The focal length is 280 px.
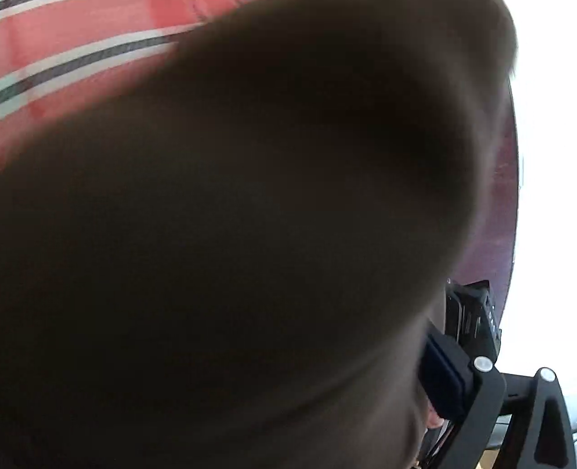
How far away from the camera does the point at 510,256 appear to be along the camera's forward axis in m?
0.41

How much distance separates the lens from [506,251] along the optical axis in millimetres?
415

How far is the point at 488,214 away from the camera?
403 mm

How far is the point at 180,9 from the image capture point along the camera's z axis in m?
0.13

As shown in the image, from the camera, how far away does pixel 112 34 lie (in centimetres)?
9.4

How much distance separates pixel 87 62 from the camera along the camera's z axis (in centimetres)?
8.5
